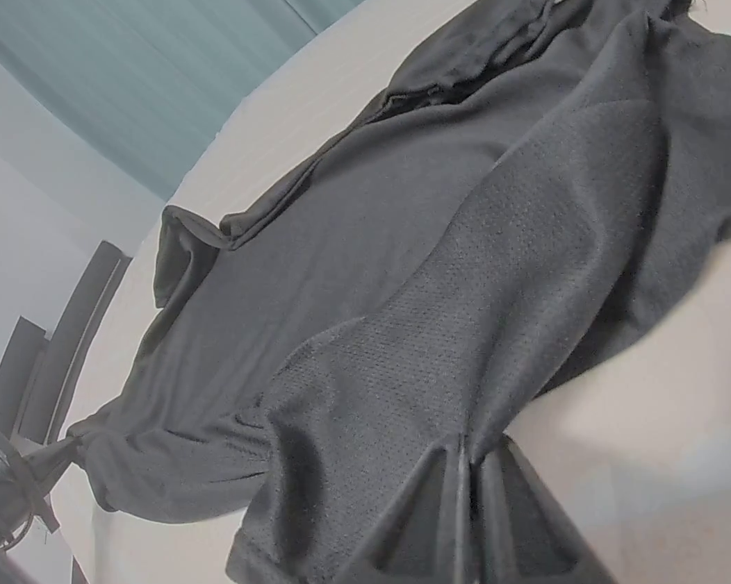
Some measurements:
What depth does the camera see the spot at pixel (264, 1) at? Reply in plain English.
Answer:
1234 millimetres.
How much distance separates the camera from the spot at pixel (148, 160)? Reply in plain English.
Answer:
2104 millimetres from the camera.
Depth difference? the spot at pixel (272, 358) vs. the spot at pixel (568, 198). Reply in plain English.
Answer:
My estimate is 110 millimetres.
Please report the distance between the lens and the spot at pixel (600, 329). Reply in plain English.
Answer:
Roughly 83 millimetres from the viewpoint.
